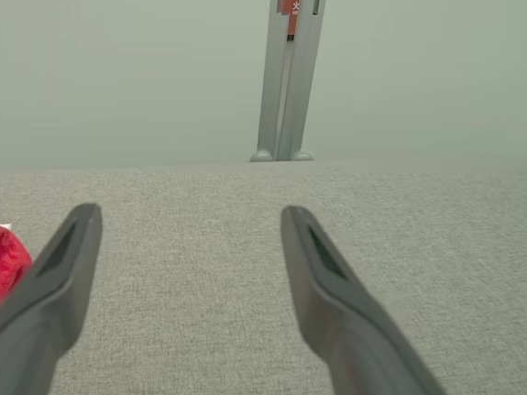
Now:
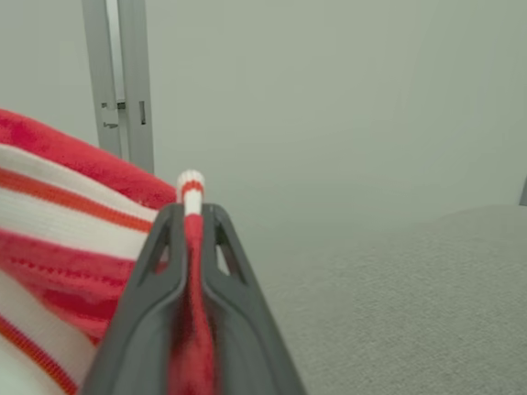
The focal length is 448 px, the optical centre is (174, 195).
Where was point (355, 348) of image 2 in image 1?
[522, 222]
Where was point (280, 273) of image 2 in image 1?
[444, 162]
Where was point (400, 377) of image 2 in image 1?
out of view
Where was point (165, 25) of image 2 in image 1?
out of view
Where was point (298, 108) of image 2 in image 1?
[480, 20]
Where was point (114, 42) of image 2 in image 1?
out of view
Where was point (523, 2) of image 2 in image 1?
out of view
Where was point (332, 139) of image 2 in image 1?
[509, 61]
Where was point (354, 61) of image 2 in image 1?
out of view
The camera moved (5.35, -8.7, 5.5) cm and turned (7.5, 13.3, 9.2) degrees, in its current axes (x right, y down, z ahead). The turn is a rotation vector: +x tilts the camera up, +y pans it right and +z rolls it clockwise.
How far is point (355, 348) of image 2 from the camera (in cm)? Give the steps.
Same point in image 1: (522, 222)
Lens distortion: too large to triangulate
Depth by eye ≈ 34.7 cm
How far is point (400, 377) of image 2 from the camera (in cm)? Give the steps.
Same point in image 1: out of view, so can't triangulate
Depth by eye ≈ 32.0 cm
